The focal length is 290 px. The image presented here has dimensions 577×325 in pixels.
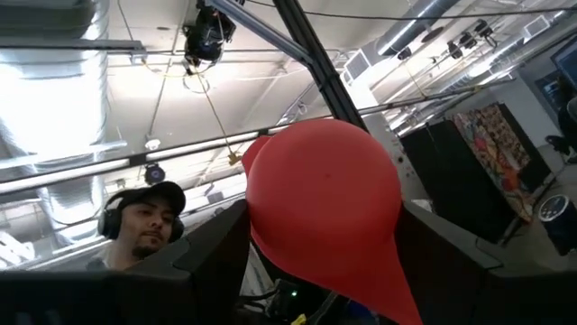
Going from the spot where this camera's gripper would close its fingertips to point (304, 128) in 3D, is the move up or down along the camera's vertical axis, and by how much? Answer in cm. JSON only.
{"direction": "up", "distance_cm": 3.1}

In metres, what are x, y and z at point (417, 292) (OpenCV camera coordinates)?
(0.037, 0.038, 0.085)

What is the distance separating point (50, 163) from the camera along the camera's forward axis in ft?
7.681

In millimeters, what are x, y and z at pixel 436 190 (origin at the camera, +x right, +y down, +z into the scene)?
(1734, 299, 3500)

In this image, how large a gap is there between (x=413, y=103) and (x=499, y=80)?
1554mm

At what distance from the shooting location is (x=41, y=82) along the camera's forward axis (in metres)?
1.734

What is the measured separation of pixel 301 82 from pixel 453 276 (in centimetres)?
415.6

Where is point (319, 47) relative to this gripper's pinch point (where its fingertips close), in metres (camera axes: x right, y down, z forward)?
(0.038, -0.232, 0.419)

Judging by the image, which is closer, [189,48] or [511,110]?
[189,48]

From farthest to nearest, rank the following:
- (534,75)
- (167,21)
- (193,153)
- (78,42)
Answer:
(534,75)
(193,153)
(167,21)
(78,42)

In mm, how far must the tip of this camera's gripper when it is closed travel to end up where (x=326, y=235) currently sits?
21

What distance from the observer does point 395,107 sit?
4.585 m

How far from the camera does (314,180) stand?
9.3cm

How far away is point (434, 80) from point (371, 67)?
1.552 metres

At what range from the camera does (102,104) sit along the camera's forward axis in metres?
2.137

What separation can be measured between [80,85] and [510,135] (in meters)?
5.500

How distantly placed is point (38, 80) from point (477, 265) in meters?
2.328

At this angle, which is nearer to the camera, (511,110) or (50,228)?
(50,228)

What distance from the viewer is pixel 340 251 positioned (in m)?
0.090

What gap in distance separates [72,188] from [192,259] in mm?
3724

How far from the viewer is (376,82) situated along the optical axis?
429.6cm

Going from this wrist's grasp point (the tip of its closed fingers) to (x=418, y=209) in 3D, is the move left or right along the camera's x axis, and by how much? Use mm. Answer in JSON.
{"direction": "right", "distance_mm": 31}

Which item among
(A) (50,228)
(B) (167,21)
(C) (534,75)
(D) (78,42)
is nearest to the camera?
(D) (78,42)

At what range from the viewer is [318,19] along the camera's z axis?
309.5 centimetres

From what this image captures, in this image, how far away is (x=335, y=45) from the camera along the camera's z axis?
3684mm

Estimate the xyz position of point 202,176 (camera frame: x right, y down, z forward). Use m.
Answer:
(-1.372, 0.171, 4.417)

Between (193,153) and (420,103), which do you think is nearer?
(193,153)
